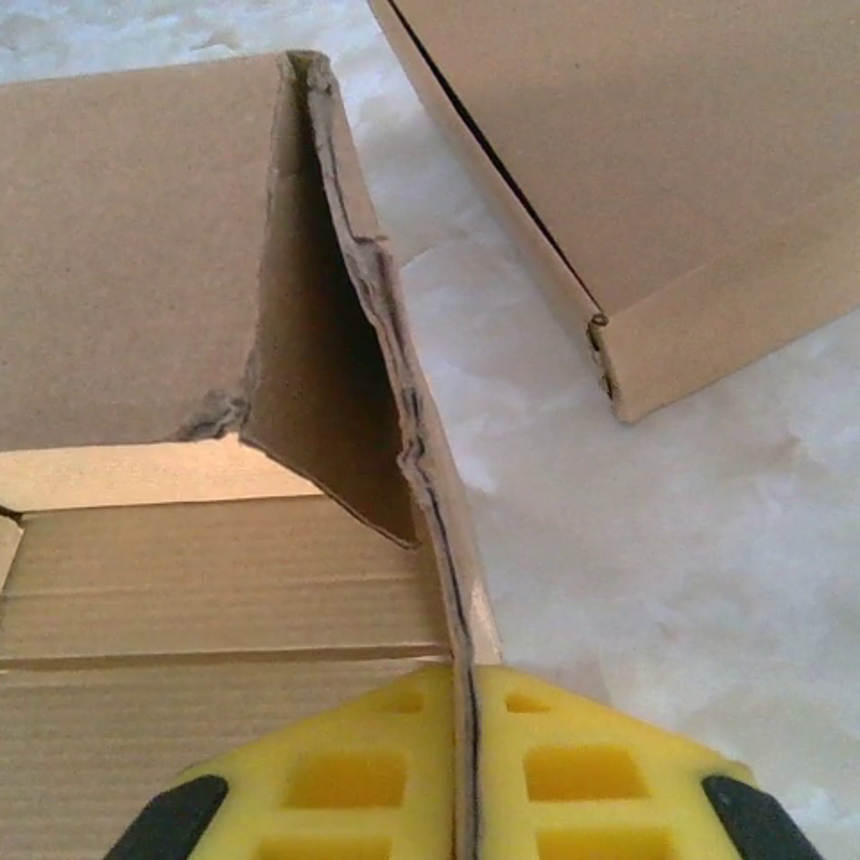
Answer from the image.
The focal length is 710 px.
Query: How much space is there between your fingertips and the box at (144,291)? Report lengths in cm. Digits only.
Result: 6.7
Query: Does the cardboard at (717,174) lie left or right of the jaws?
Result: right
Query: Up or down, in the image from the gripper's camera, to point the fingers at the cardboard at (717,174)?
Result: up
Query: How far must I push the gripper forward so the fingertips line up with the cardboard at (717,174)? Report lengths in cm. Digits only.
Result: 11.1
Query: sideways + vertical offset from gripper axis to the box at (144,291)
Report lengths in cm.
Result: 4.0 left; 5.1 up
